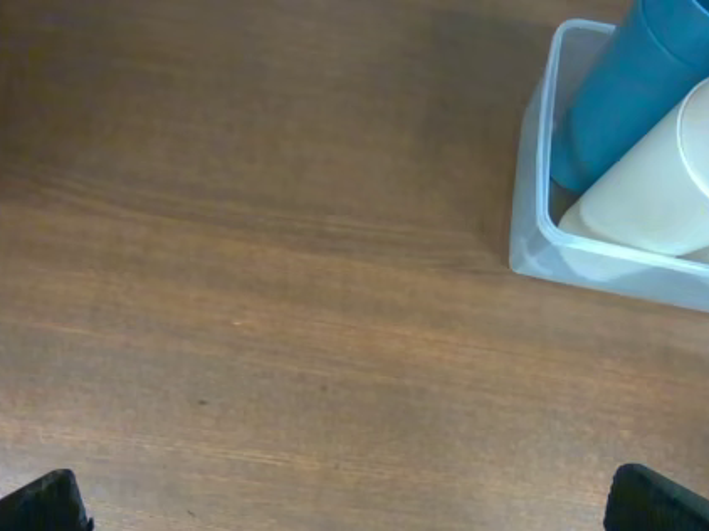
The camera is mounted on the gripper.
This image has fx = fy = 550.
The gap from the gripper tips to the container @ <555, 254> is around 33 centimeters.
The picture puts the blue cup @ <677, 39> at a depth of 30 centimeters.
With respect to the gripper tips, the lateral displacement of the blue cup @ <677, 39> is 18 centimeters to the right.
The gripper's vertical error to the blue cup @ <677, 39>, expressed in its own frame, is 7 centimeters up.
